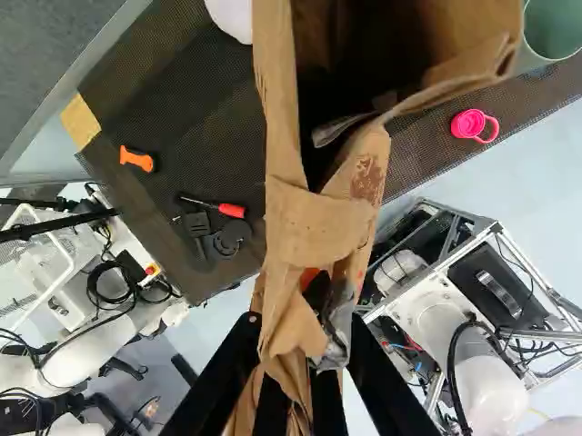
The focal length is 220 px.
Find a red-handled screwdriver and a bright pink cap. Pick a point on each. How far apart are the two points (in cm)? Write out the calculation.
Red-handled screwdriver: at (232, 209), depth ≈ 50.5 cm
Bright pink cap: at (470, 123), depth ≈ 39.9 cm
Gap across the image ≈ 50.0 cm
Depth gap = 50.5 - 39.9 = 10.6 cm
Distance = √(gap across the image² + depth gap²) = √(50.0² + 10.6²) = 51.1 cm
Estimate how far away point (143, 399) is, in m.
1.80
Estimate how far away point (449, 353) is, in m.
0.46
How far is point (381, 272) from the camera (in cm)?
75.8
